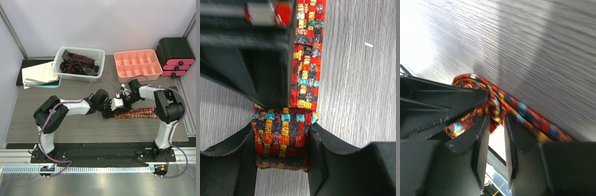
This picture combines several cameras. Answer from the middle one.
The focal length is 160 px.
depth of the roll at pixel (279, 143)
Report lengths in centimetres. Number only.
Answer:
11.1
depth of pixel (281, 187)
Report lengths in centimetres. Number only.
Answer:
15.5
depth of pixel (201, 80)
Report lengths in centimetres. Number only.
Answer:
14.9
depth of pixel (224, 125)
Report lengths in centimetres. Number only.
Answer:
15.1
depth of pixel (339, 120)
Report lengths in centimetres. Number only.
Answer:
16.1
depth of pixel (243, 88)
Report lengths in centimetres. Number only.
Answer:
10.7
